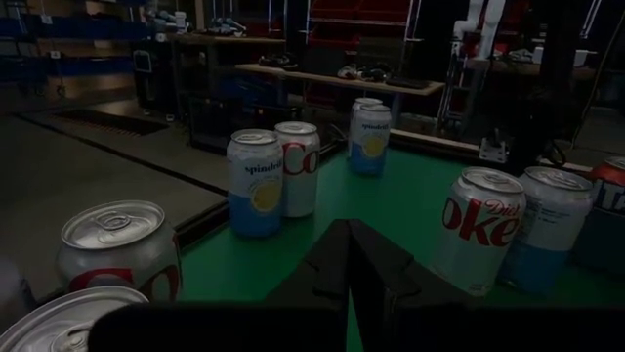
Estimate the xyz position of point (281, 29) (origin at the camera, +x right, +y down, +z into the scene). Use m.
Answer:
(-0.413, -1.869, 3.943)

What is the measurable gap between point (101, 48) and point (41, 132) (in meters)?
1.699

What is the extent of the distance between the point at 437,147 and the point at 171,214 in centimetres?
176.6

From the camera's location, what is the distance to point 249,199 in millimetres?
361

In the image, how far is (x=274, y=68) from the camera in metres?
2.934

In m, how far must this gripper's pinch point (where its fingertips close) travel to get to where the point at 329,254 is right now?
0.034

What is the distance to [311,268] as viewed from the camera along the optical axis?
0.069 meters

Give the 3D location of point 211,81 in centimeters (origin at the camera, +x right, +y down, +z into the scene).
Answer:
(-110.4, -104.3, 336.9)

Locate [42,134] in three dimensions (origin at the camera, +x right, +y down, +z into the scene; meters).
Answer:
(-2.777, -0.458, 3.190)

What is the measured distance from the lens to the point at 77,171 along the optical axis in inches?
97.77

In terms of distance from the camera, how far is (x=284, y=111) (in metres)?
2.604

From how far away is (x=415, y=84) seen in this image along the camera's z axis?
8.185 ft

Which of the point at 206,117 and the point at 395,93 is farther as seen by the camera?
the point at 206,117

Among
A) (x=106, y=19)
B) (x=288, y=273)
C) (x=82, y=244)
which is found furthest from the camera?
(x=106, y=19)

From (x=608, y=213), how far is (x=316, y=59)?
2640 millimetres

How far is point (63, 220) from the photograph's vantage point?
1.880 m

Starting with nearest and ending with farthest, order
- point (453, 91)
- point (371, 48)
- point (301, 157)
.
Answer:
point (301, 157)
point (371, 48)
point (453, 91)

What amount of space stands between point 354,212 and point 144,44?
4.106m

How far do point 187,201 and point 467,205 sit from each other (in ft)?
7.086

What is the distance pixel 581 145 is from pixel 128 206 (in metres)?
4.359

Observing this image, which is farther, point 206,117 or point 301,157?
point 206,117

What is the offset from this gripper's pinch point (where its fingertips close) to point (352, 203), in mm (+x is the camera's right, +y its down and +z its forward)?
(47, 19, 380)

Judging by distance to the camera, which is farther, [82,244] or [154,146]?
[154,146]

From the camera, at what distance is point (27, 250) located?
162.0 cm

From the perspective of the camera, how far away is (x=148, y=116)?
4056 mm

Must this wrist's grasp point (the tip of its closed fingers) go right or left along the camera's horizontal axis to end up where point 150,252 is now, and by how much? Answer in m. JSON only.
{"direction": "left", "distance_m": 0.106}

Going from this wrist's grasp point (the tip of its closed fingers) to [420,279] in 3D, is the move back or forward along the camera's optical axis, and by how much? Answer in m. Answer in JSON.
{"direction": "back", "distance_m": 0.046}
